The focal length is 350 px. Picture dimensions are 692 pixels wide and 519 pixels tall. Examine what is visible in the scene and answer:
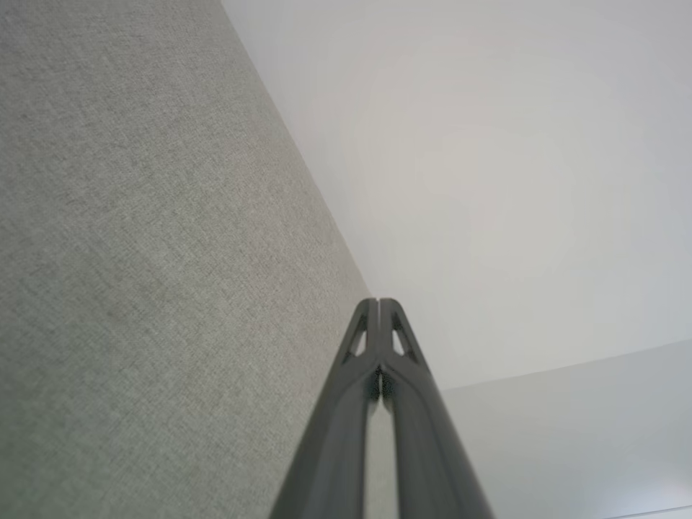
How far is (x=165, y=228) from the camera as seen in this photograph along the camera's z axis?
198 mm

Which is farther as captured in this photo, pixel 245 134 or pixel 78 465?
pixel 245 134

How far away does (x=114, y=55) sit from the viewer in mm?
201

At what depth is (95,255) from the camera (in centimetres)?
16.3

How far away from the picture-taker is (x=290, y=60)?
1.658 feet

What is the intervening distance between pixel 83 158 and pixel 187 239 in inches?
2.43

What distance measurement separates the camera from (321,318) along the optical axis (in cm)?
30.8

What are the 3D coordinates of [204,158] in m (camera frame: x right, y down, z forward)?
(-0.094, -0.068, 0.242)

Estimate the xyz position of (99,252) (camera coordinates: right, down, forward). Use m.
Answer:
(-0.109, -0.003, 0.165)

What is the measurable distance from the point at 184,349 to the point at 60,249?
2.80 inches

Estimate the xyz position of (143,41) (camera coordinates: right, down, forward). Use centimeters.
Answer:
(-12.8, -13.8, 22.5)

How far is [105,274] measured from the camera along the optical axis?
165 mm

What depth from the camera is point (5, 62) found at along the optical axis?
0.15 m

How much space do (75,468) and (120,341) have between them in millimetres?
50

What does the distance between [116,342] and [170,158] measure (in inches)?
4.32

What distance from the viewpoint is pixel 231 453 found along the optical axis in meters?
0.20

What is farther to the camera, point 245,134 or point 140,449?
point 245,134

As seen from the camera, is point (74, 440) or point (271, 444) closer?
point (74, 440)

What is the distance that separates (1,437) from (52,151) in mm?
112

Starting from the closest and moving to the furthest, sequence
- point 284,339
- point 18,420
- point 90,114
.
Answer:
point 18,420
point 90,114
point 284,339

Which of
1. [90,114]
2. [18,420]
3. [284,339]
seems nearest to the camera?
[18,420]

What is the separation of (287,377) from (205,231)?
0.367 feet

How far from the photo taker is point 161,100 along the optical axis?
22.2cm
